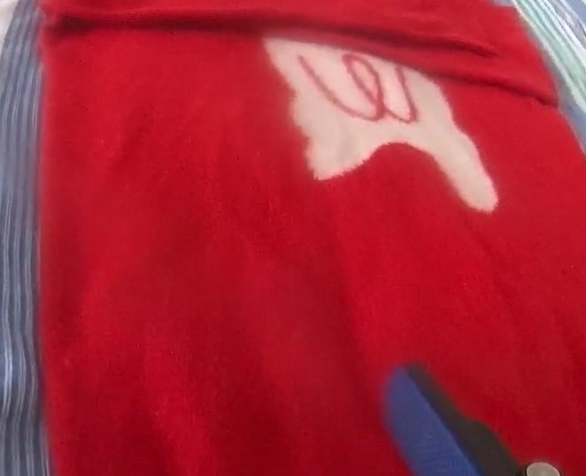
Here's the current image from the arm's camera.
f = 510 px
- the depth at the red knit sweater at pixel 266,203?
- Around 20.2 cm.
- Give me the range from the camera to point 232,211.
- Estimated at 19.5 cm.
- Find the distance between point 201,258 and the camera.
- About 17.9 cm.
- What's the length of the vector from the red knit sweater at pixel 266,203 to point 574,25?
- roughly 52.4 cm
